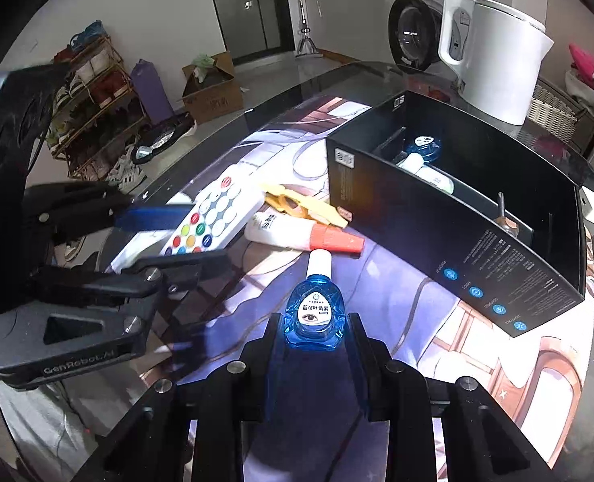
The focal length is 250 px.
- Which is further into the scene, the orange cap at 335,239 or the blue eye-drop bottle at 315,313?
= orange cap
- Now find how far the orange cap at 335,239 is from pixel 334,382. Answer in millimeters. Digits only.
= 90
- How far back from the lens is pixel 351,206? Answer in millimeters. Digits only.
= 164
- Which is closer: pixel 228,330, pixel 316,266?
= pixel 316,266
- Camera distance of pixel 443,347? Answer in millimeters. Digits only.
= 125
